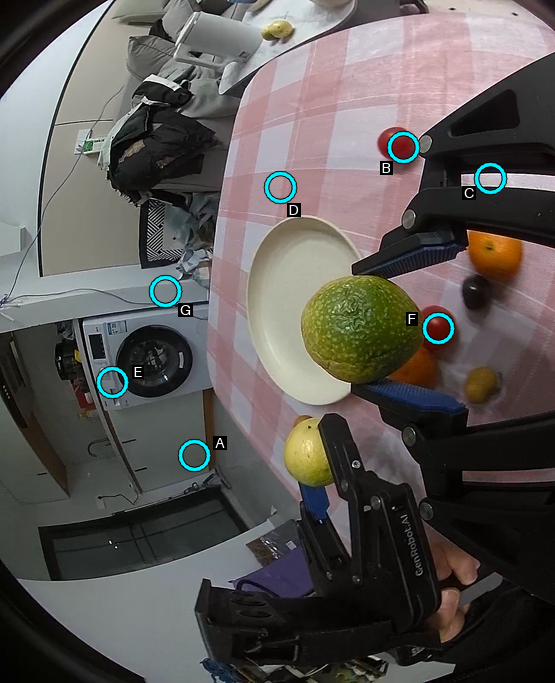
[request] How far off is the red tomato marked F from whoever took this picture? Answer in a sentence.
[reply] It's 15.8 centimeters away.
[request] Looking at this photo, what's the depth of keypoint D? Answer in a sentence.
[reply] It's about 29.4 centimeters away.
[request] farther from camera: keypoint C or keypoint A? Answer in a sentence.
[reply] Keypoint A is further away.
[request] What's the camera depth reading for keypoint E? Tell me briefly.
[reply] 121.5 centimeters.
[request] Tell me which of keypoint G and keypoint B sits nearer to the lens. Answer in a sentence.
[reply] Keypoint B is nearer.
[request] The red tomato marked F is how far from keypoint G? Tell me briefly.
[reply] Roughly 140.6 centimeters.
